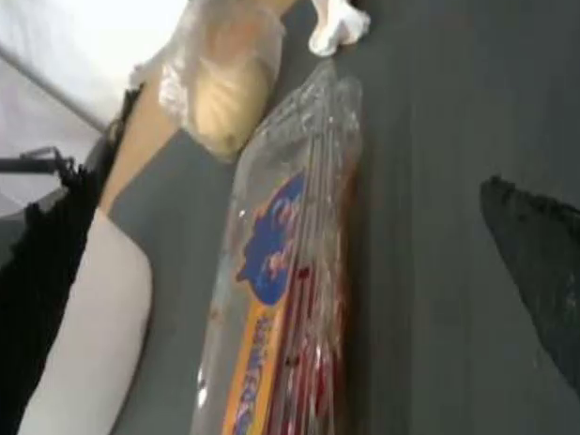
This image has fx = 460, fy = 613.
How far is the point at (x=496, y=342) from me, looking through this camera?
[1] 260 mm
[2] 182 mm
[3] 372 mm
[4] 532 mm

2

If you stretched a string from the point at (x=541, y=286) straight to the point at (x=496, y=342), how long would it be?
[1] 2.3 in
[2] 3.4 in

2

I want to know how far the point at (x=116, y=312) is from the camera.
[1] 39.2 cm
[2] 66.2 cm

1

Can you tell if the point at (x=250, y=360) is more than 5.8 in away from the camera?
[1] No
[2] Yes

2

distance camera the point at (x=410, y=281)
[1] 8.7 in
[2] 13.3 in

1

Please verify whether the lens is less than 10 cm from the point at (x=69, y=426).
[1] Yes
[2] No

2

